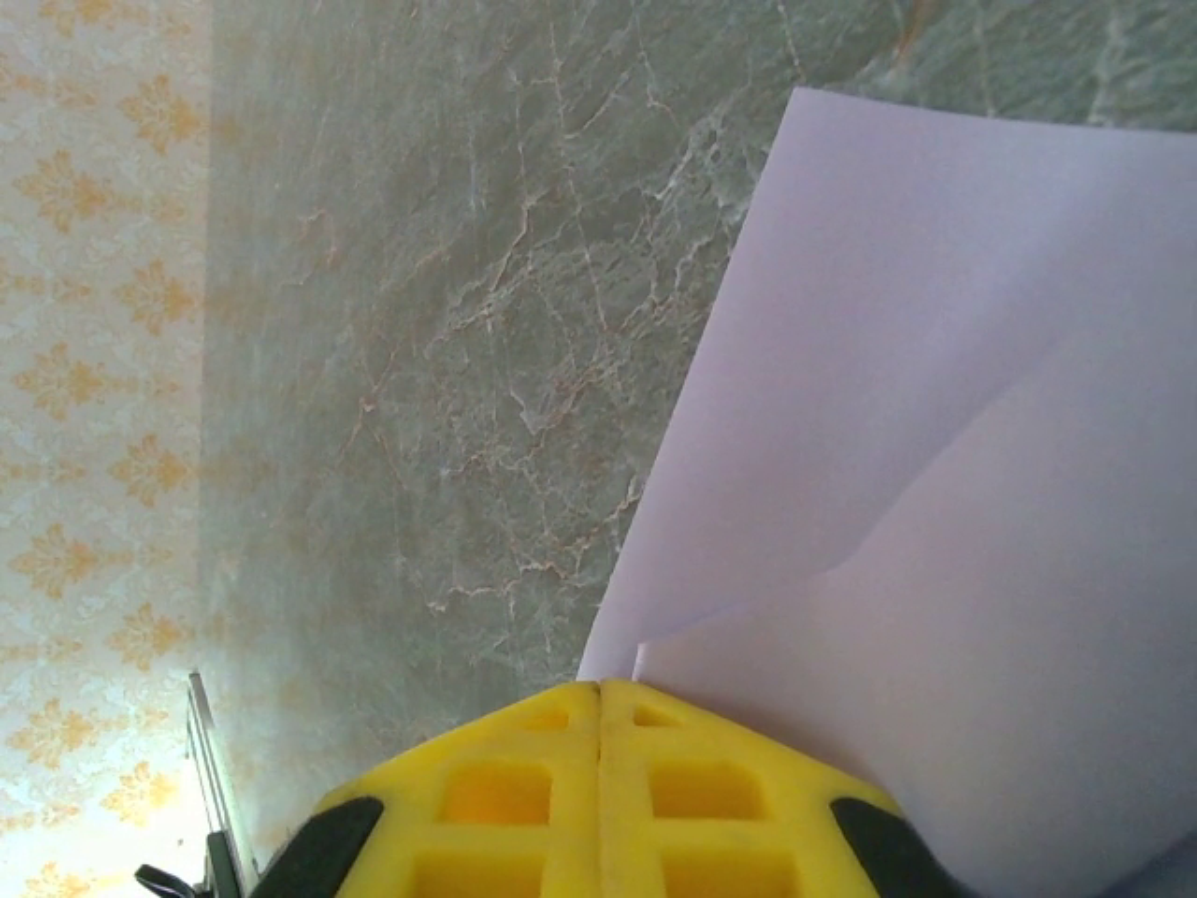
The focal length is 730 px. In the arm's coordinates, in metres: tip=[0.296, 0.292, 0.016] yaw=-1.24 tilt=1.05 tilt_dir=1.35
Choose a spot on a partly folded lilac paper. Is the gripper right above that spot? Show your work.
Partly folded lilac paper: at (898, 470)
Going straight down, the gripper lands at: (669, 703)
Offset right in the image: about 0.034 m
Offset up in the image: about 0.033 m
Image right, in the arm's axes = (cos(yaw), sin(yaw)) = (cos(-1.24), sin(-1.24)) = (0.325, -0.946)
Image up, in the arm's axes = (-sin(yaw), cos(yaw)) = (0.946, 0.325)
Move = offset right * image right + offset up * image up = 0.034 * (0.325, -0.946) + 0.033 * (0.946, 0.325) = (0.042, -0.021) m
Target = tip + move = (0.296, 0.292) + (0.042, -0.021) = (0.338, 0.271) m
Distance to move = sqrt(0.042^2 + (-0.021)^2) = 0.047 m
Lined up (within 0.02 m)? 0.047 >= 0.02, so no
